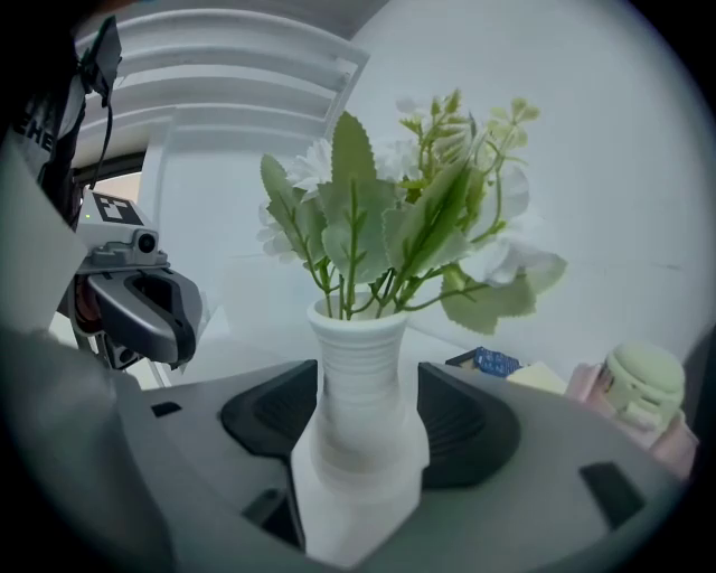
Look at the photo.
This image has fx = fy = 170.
estimated depth of the point at (236, 174) ... 0.511 metres
the point at (282, 148) distance from viewpoint ... 0.578 metres
the point at (255, 228) ↔ the point at (492, 346) distance ... 0.892 metres
